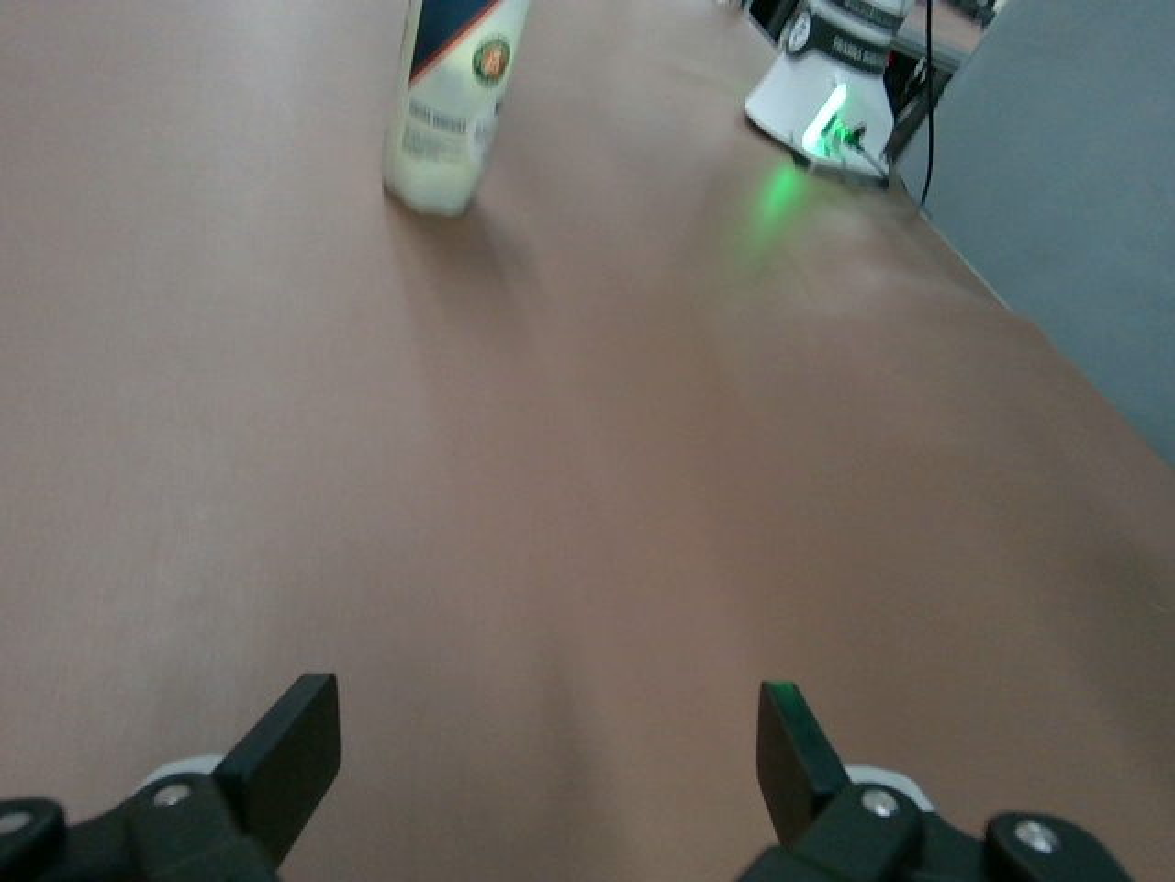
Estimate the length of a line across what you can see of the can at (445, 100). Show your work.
Actual span ~ 6.6 cm
Edge pixels: (398, 92), (497, 110)
Span in pixels = sqrt((497 - 398)**2 + (110 - 92)**2) = 101 px
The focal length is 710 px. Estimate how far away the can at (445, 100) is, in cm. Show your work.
Distance from the camera = focal length * actual span / span in pixels = 710 * 6.6 / 101 = 46.4 cm
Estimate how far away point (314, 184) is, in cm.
50.4
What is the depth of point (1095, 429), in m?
0.695
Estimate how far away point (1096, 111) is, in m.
0.817
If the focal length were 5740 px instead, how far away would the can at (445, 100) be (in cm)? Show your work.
Distance from the camera = focal length * actual span / span in pixels = 5740 * 6.6 / 101 = 375.1 cm
